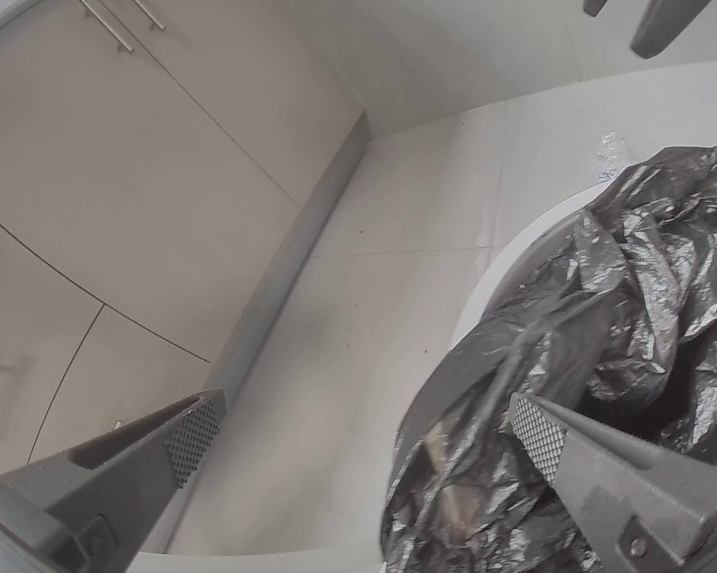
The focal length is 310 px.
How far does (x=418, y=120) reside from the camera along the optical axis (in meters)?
0.808

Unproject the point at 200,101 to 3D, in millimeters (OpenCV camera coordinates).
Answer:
(-303, -344, 475)

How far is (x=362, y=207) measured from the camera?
29.92 inches

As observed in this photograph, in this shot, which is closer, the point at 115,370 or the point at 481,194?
the point at 115,370

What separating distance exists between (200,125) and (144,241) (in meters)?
0.241

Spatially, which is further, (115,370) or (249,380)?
(249,380)

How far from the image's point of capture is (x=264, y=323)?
27.28 inches

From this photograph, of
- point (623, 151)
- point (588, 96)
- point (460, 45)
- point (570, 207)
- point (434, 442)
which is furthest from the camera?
point (460, 45)

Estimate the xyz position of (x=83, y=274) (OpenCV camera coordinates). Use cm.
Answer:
(-41.3, -0.6, 36.6)

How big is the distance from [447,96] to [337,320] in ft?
2.123

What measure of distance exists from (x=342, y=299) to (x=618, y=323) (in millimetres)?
527

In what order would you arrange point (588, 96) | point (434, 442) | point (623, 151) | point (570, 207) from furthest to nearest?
point (588, 96), point (623, 151), point (570, 207), point (434, 442)

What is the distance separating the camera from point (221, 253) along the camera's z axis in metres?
0.546

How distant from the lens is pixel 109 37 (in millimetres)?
321

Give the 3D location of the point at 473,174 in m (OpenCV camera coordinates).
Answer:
(0.241, -0.230, 0.585)

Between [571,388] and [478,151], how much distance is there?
2.105 feet

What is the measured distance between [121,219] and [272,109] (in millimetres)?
396

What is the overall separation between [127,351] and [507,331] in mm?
534

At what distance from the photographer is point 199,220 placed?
0.508 meters

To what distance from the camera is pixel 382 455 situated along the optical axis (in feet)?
1.306

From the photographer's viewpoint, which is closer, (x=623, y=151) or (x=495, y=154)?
(x=623, y=151)

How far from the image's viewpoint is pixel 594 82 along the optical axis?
49.4 centimetres

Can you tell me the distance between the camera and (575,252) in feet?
0.467
